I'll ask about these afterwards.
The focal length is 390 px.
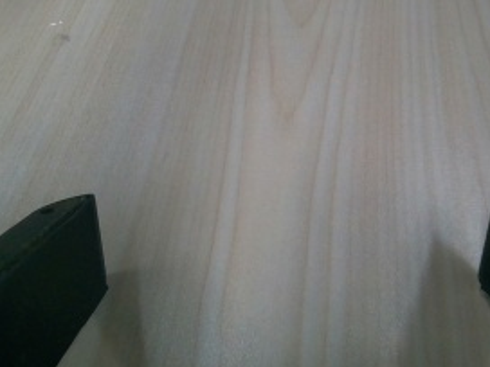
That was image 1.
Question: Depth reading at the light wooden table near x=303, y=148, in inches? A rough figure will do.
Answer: Along the camera's viewing axis, the light wooden table near x=303, y=148 is 4 in out.

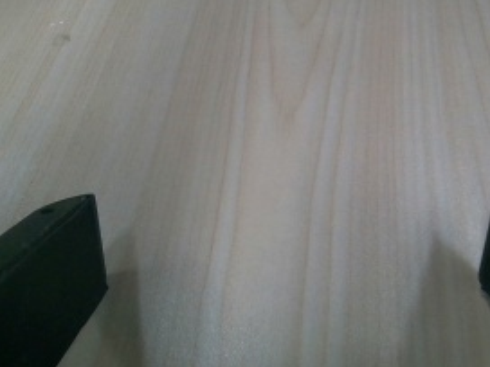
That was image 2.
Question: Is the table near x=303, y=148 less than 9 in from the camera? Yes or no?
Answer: yes

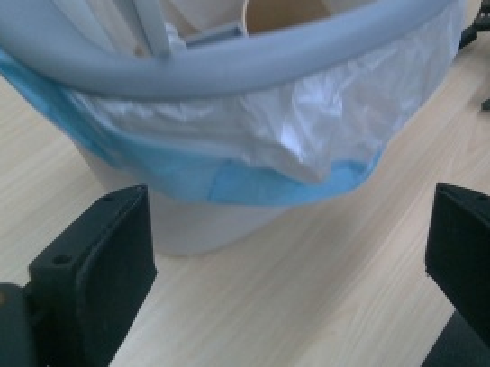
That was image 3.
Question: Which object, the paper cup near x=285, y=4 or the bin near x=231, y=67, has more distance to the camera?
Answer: Of the paper cup near x=285, y=4 and the bin near x=231, y=67, the one farther from the camera is the paper cup.

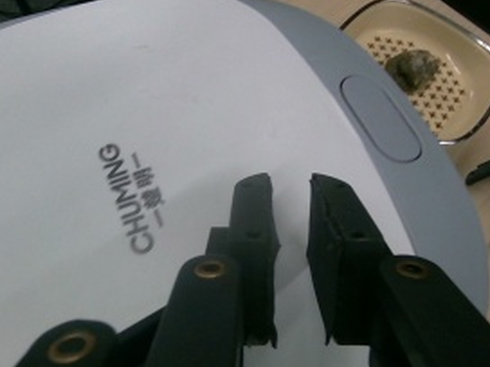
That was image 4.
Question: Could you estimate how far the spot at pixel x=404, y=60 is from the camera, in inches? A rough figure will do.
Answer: The image puts the spot at pixel x=404, y=60 at a depth of 13 in.

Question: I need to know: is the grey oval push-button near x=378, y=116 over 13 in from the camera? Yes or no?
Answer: no

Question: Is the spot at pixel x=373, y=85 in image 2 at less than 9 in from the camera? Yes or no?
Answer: yes

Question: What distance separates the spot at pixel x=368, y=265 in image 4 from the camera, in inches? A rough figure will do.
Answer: The distance between the camera and the spot at pixel x=368, y=265 in image 4 comes out to 3 in.

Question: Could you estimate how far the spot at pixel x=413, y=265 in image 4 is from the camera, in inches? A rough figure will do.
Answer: The estimated depth of the spot at pixel x=413, y=265 in image 4 from the camera is 3 in.

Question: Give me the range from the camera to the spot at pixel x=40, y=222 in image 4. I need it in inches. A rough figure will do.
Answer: Looking through the camera, the spot at pixel x=40, y=222 in image 4 is about 4 in away.

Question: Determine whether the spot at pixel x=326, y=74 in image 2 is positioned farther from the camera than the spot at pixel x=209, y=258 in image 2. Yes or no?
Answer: yes

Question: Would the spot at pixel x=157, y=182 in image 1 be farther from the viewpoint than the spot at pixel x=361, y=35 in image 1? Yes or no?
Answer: no

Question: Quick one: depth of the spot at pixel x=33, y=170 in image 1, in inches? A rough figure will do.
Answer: The spot at pixel x=33, y=170 in image 1 lies at roughly 4 in from the camera.

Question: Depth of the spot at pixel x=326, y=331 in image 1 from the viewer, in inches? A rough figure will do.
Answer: The distance between the lens and the spot at pixel x=326, y=331 in image 1 is 4 in.

